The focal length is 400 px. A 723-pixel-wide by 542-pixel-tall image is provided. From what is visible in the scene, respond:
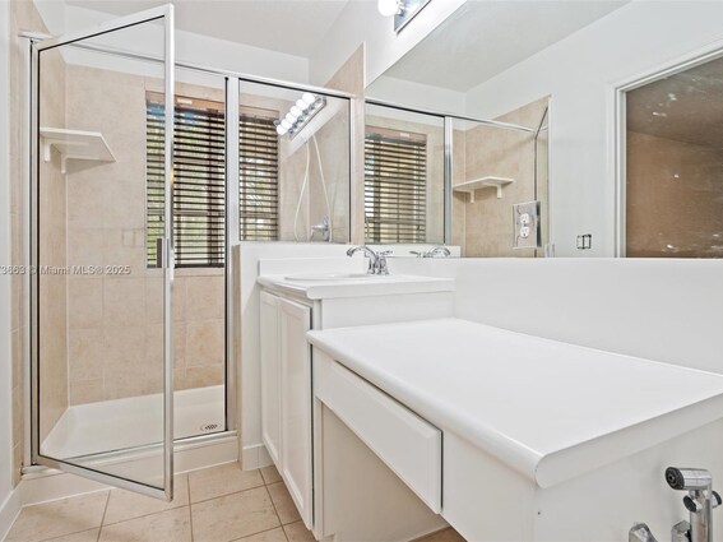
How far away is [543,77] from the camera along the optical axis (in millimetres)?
1110

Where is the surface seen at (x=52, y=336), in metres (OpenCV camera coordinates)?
(-1.33, 0.28, 1.76)

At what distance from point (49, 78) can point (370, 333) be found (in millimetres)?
1784

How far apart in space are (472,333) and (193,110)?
244 cm

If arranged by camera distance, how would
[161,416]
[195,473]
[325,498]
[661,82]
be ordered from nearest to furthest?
[661,82] → [325,498] → [161,416] → [195,473]

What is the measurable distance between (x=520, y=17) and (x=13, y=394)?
7.48ft

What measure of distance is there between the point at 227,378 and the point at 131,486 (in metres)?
0.60

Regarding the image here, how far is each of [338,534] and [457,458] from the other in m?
0.88

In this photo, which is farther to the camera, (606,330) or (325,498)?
(325,498)

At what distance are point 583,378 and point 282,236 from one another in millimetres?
1880

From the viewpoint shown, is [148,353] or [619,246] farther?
[148,353]

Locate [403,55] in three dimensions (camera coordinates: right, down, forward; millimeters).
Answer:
(190, -962, 1775)

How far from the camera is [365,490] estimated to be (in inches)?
50.2

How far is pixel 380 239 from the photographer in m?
1.95

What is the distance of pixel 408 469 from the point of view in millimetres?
706

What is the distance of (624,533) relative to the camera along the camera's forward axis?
21.0 inches

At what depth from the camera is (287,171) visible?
2.42 meters

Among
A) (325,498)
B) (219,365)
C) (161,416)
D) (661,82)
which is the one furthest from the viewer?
(219,365)

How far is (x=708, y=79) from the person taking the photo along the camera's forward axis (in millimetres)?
748

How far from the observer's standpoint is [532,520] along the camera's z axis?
46 centimetres

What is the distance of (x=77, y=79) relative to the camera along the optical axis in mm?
1725

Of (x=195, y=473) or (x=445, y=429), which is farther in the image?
(x=195, y=473)

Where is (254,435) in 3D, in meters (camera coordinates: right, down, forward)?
(-0.51, 0.79, 1.94)
